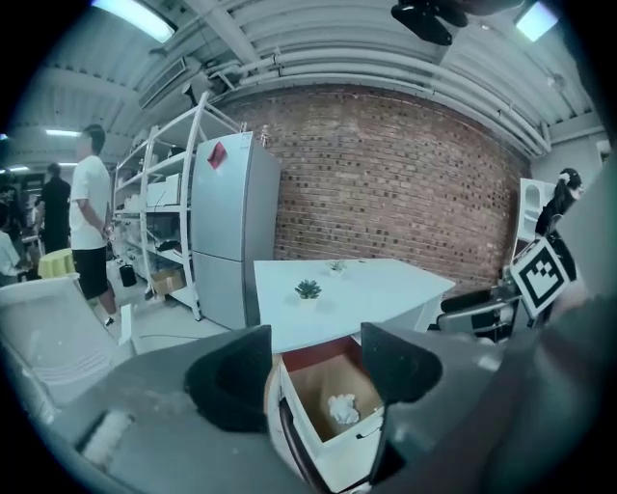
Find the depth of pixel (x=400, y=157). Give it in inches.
It's 42.4 inches away.
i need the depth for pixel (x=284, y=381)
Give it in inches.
12.3 inches, roughly.
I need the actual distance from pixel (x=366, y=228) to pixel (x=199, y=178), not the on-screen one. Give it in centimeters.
That's roughly 142.2 centimeters.
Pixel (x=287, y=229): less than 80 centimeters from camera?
Nope
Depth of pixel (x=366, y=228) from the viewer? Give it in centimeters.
Pixel (x=366, y=228) sits about 127.1 centimeters away.
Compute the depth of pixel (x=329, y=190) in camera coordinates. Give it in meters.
Looks like 1.272 meters.
